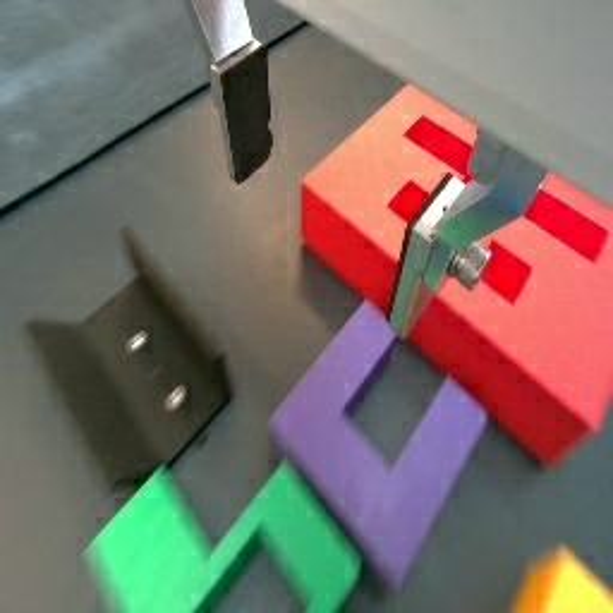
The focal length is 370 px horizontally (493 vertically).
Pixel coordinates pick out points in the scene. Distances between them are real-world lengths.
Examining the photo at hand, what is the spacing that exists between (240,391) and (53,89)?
0.309 m

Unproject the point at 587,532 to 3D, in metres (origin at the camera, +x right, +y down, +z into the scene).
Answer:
(0.182, 0.108, 0.234)

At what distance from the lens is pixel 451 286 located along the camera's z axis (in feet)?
0.831

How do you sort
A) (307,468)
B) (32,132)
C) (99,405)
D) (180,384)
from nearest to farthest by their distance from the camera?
1. (307,468)
2. (99,405)
3. (180,384)
4. (32,132)

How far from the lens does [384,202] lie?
11.45 inches

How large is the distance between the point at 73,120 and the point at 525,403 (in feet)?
1.461

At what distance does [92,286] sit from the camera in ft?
1.046

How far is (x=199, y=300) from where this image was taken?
313 mm

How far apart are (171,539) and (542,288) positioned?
263 millimetres

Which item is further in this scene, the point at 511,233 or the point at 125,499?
the point at 511,233

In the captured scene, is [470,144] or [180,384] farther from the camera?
[470,144]

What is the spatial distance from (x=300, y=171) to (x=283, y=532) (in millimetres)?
271

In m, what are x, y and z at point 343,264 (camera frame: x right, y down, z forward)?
(0.036, -0.026, 0.312)

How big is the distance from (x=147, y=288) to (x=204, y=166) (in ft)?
0.453

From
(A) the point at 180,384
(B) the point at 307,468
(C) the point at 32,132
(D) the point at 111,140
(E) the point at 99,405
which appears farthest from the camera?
(D) the point at 111,140

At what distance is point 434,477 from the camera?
0.719 ft

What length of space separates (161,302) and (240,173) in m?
0.134

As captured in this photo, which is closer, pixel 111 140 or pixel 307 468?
pixel 307 468

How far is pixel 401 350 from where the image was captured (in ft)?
0.960

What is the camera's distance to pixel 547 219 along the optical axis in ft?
1.007

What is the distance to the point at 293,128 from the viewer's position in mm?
423

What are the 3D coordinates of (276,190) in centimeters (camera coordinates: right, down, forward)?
(-2.3, -8.7, 37.5)

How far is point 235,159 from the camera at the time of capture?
0.173m
